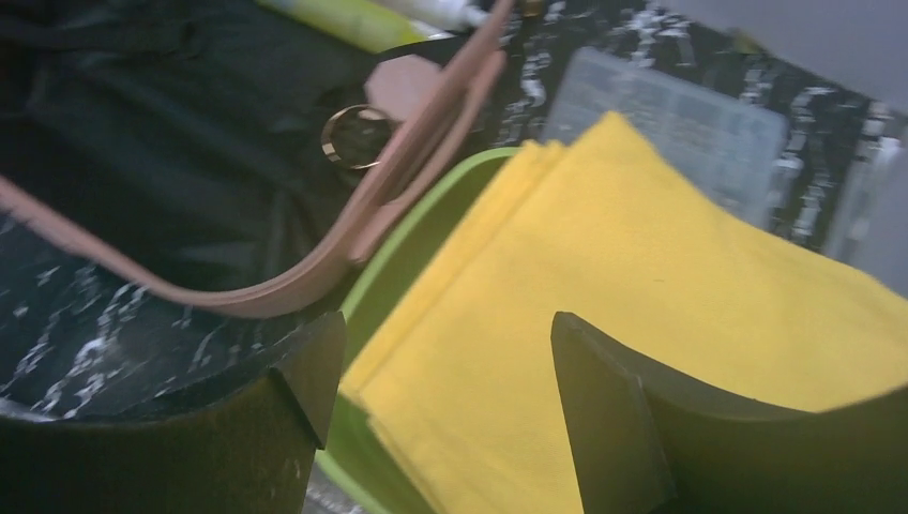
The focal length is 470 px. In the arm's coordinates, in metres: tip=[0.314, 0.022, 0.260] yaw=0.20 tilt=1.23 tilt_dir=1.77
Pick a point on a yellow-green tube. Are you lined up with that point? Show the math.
Yellow-green tube: pixel (364, 24)
Going straight down, the gripper lands at: (445, 371)
Error right in the picture ≈ -0.072 m
Error up in the picture ≈ 0.313 m
Picture right, in the arm's axes = (cos(yaw), sin(yaw)) = (cos(0.20), sin(0.20)) = (0.980, 0.199)
Picture up, in the arm's axes = (-sin(yaw), cos(yaw)) = (-0.199, 0.980)
Move = error right · picture right + error up · picture up = -0.072 · (0.980, 0.199) + 0.313 · (-0.199, 0.980) = (-0.133, 0.292) m
New position = tip + move = (0.314, 0.022) + (-0.133, 0.292) = (0.181, 0.314) m
Distance to move = √((-0.133)² + 0.292²) = 0.321 m
Lined up (within 0.02 m)? 0.321 ≥ 0.02, so no
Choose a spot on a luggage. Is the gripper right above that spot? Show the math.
Luggage: pixel (175, 101)
Going straight down, the gripper lands at: (445, 371)
Error right in the picture ≈ -0.257 m
Error up in the picture ≈ 0.263 m
Picture right, in the arm's axes = (cos(yaw), sin(yaw)) = (cos(0.20), sin(0.20)) = (0.980, 0.199)
Picture up, in the arm's axes = (-sin(yaw), cos(yaw)) = (-0.199, 0.980)
Move = error right · picture right + error up · picture up = -0.257 · (0.980, 0.199) + 0.263 · (-0.199, 0.980) = (-0.304, 0.207) m
New position = tip + move = (0.314, 0.022) + (-0.304, 0.207) = (0.010, 0.229) m
Distance to move = √((-0.304)² + 0.207²) = 0.368 m
Lined up (within 0.02 m)? 0.368 ≥ 0.02, so no
